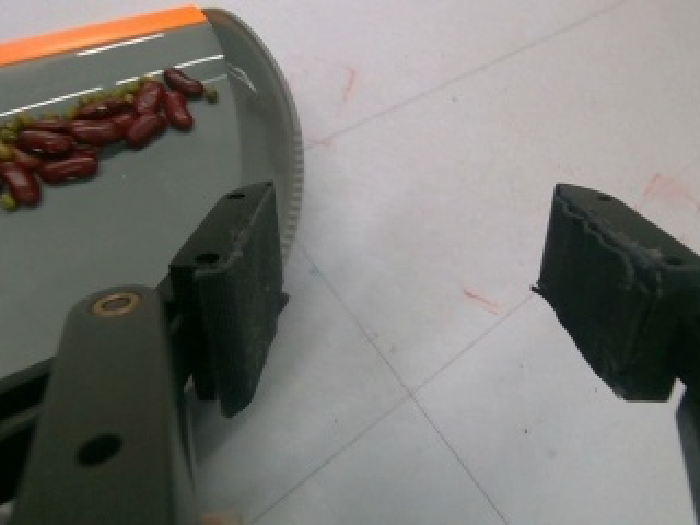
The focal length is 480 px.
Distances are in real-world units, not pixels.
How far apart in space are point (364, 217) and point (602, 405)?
0.10 m

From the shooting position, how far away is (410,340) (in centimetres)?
15.2

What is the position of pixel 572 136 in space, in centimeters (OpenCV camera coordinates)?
(9.7, -5.5, 20.1)

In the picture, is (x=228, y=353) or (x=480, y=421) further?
(x=480, y=421)

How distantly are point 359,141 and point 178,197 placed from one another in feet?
0.23

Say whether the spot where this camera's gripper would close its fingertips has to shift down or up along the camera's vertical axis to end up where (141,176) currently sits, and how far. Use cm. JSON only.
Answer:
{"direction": "up", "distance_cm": 2.4}

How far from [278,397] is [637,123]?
0.655 feet

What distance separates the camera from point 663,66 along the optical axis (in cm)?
23.2

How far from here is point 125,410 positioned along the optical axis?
5.6 cm

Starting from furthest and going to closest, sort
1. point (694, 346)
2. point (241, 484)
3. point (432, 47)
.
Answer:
point (432, 47)
point (241, 484)
point (694, 346)

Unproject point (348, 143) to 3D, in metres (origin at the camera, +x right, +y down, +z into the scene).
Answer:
(0.000, -0.046, 0.182)

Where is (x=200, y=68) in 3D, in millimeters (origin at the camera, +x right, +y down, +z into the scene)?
(-57, -74, 186)

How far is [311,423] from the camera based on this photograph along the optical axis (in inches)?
5.42

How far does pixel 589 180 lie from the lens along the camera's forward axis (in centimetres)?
19.2

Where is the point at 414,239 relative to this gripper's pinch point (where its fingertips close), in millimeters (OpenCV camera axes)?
(10, -4, 61)

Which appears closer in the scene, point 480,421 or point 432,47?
point 480,421

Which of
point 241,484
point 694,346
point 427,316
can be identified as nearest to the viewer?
point 694,346

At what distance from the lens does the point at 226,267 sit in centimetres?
7.4

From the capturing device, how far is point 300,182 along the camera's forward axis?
16.6 centimetres

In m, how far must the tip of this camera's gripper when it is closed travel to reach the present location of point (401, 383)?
0.06

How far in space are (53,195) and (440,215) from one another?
5.05 inches

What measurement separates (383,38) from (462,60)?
3.7 centimetres

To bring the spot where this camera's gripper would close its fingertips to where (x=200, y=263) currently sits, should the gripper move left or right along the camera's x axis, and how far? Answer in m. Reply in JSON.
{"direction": "left", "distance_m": 0.036}

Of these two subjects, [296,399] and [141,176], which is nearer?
[296,399]

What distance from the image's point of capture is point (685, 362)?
69 millimetres

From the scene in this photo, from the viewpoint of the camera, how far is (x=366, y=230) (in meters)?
0.17

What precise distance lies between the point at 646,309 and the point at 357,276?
9.9cm
